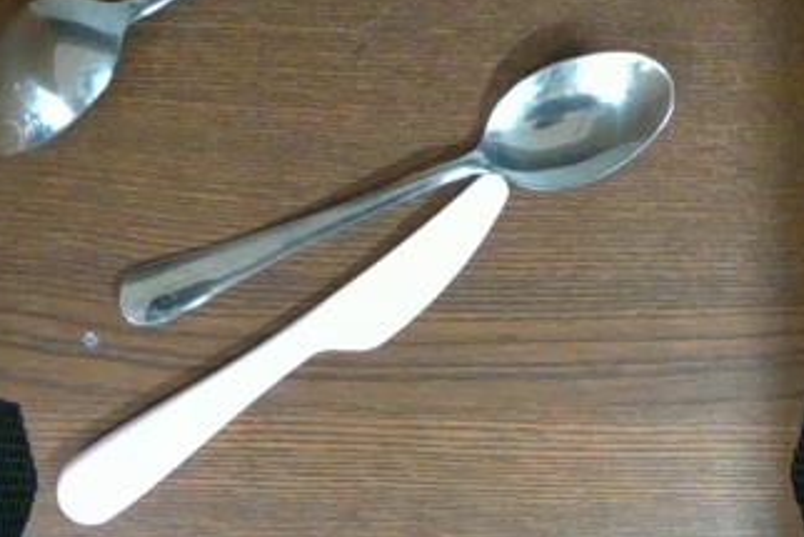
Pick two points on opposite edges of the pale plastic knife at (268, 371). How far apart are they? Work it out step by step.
Actual span ≈ 17.1 cm
Opposite edges: (66, 511), (498, 214)
Span in the image = √((498 - 66)² + (511 - 214)²) = 524 px
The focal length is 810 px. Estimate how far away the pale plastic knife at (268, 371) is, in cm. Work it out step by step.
Distance from the camera = focal length × actual span / span in the image = 810 × 17.1 / 524 = 26.4 cm
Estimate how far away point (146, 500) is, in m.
0.263
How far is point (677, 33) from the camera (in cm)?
28.8
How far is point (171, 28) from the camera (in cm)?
28.0
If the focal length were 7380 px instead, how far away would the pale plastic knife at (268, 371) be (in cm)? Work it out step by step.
Distance from the camera = focal length × actual span / span in the image = 7380 × 17.1 / 524 = 240.8 cm
